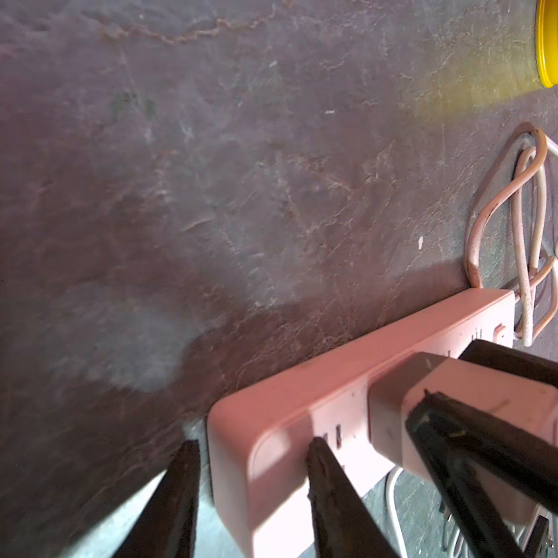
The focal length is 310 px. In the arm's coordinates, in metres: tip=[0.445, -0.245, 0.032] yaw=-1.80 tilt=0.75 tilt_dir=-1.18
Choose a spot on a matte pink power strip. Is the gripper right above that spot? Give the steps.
Matte pink power strip: at (310, 401)
Spot straight below the gripper: (253, 454)
Error right in the picture ≈ 0.016 m
Error up in the picture ≈ 0.014 m
Picture right, in the arm's axes = (cos(yaw), sin(yaw)) = (cos(-1.80), sin(-1.80)) = (-0.227, -0.974)
Picture up, in the arm's axes = (-sin(yaw), cos(yaw)) = (0.974, -0.227)
Move = error right * picture right + error up * picture up = 0.016 * (-0.227, -0.974) + 0.014 * (0.974, -0.227) = (0.010, -0.019) m
Goal = tip + move = (0.445, -0.245) + (0.010, -0.019) = (0.455, -0.264) m
Distance to move = sqrt(0.010^2 + (-0.019)^2) = 0.021 m
Lined up (within 0.02 m)? 0.021 >= 0.02, so no
